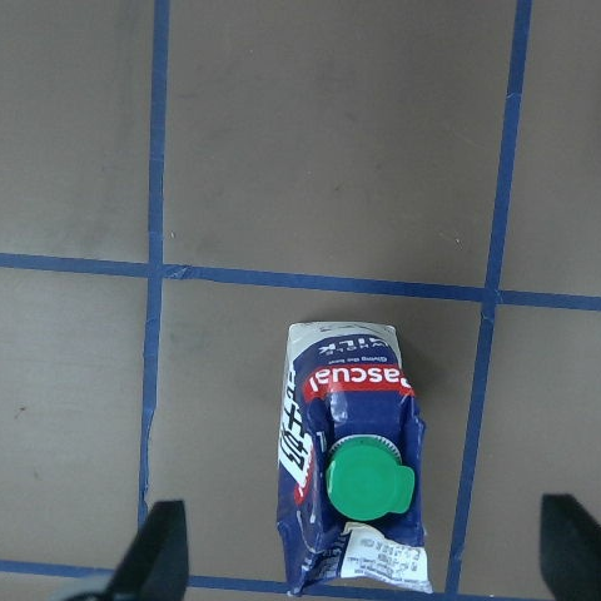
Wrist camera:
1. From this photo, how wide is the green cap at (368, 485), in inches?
Somewhere near 1.4 inches.
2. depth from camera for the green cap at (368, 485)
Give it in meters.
The depth is 0.230 meters.
